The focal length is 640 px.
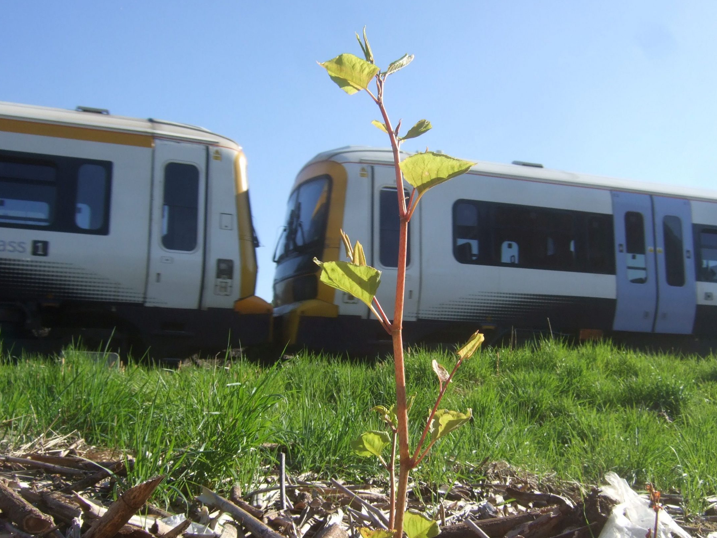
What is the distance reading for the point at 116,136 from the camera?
7242 millimetres

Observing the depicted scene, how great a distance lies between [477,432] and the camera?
2.96m

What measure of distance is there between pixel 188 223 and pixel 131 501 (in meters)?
6.15

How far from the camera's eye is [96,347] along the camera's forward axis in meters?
7.03

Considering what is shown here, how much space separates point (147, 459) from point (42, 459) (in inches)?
15.3

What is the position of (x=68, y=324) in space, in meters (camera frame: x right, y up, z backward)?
(-3.12, -0.60, -6.96)

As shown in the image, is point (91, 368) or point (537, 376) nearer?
point (91, 368)

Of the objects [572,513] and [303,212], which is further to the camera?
[303,212]

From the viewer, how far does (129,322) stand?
702cm

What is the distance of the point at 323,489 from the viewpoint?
7.07 feet

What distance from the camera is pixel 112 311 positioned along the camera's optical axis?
694 cm

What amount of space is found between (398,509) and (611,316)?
8.37m

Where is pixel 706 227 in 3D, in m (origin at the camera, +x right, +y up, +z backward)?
(5.35, 0.64, -9.60)

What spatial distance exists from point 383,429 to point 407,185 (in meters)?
5.09

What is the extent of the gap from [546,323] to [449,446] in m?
6.16

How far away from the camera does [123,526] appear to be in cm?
150

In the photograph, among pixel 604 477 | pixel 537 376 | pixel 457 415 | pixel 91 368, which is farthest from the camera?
pixel 537 376

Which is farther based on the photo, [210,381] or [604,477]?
[210,381]

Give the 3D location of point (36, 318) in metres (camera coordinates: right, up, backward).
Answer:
(-3.37, -0.52, -6.78)

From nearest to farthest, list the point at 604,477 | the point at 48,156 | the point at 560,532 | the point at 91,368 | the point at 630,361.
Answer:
the point at 560,532 < the point at 604,477 < the point at 91,368 < the point at 630,361 < the point at 48,156

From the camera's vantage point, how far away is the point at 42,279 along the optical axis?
670cm

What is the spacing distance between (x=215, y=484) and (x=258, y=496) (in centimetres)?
14

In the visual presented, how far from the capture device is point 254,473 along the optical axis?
2181 millimetres
